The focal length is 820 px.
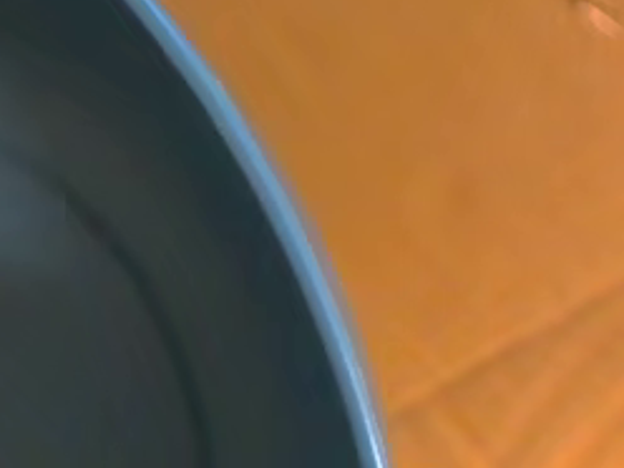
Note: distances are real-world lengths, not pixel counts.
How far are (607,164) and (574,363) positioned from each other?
10.8 cm

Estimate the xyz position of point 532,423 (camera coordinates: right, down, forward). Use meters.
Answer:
(0.122, 0.104, 0.439)

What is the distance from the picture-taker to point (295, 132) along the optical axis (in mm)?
443

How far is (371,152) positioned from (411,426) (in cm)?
16.4

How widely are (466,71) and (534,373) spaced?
16.4 cm

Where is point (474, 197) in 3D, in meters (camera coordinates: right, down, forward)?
(0.083, -0.019, 0.411)

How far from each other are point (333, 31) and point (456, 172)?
0.095 metres

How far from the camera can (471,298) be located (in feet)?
1.411

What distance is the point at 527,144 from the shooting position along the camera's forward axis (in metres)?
0.391

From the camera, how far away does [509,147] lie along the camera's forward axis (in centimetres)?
39.5

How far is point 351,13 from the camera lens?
40.9 cm

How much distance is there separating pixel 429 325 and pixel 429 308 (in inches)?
0.42

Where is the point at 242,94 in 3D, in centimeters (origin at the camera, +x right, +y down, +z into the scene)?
(-3.6, -7.6, 45.0)

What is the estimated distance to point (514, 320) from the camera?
16.65 inches

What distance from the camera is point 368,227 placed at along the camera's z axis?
443 mm

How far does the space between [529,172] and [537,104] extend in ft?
0.110

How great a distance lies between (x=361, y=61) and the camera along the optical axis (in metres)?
0.415

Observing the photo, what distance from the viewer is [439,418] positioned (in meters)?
0.463
